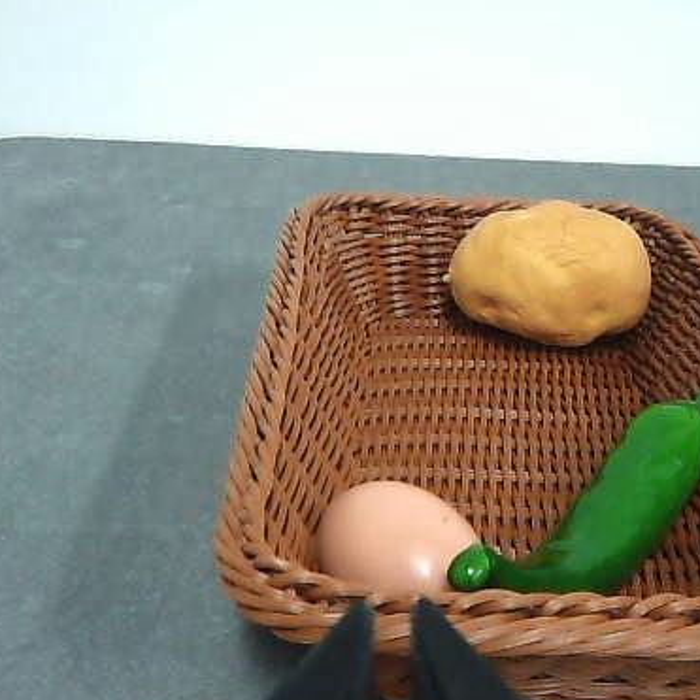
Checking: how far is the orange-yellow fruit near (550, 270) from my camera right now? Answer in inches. ~14.7in
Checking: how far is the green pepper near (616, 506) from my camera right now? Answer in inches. ~10.9in
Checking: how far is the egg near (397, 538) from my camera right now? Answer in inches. ~9.4in
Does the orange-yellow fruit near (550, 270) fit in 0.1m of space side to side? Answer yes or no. Yes
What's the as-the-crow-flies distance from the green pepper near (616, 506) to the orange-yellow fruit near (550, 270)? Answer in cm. ~13.5cm
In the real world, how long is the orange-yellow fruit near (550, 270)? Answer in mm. ~93mm
